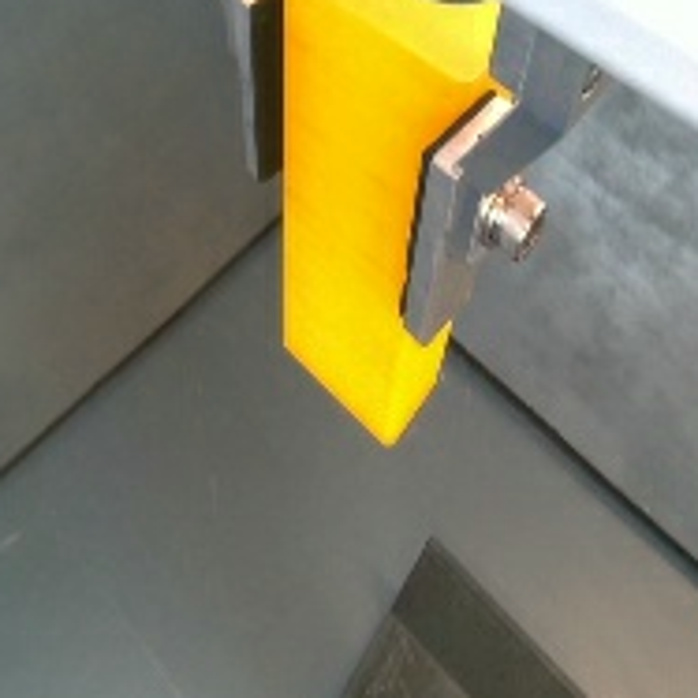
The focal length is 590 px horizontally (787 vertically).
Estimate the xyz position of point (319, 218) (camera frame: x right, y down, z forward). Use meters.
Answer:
(-0.008, -0.027, 0.159)

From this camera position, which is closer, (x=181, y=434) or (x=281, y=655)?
(x=281, y=655)

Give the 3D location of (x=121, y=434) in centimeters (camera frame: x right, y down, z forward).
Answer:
(-14.4, 4.1, 36.0)

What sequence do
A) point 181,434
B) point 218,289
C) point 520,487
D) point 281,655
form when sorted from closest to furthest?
point 281,655
point 181,434
point 520,487
point 218,289

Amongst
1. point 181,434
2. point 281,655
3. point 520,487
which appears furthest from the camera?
point 520,487

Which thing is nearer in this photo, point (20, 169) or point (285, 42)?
point (285, 42)

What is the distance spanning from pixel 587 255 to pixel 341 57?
0.311 metres

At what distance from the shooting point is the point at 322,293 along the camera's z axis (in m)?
0.173

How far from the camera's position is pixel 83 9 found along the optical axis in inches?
13.67

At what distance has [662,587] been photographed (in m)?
0.375

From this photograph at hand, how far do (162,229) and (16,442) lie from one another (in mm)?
136

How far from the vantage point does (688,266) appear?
14.82 inches

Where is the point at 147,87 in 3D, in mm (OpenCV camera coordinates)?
(-134, -130, 378)

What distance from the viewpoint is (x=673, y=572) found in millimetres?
380

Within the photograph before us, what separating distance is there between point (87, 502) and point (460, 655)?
8.77 inches

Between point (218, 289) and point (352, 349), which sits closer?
point (352, 349)

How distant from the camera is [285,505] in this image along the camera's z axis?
358 millimetres

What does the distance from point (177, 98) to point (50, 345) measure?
15.0 cm

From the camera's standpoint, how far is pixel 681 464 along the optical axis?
14.89 inches

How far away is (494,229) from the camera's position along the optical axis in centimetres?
11.4

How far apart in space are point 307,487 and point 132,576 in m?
0.110

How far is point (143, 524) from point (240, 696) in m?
0.093

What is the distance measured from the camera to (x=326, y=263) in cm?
16.6
